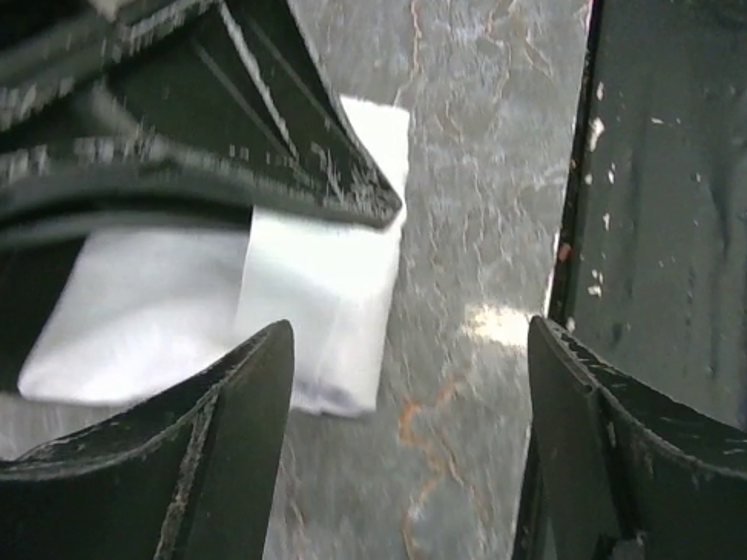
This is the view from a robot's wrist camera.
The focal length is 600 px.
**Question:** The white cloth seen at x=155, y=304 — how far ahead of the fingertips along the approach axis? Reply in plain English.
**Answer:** That'd be 1.3 in.

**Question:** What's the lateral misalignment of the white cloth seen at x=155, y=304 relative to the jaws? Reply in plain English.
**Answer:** Close to 3.3 in to the left.

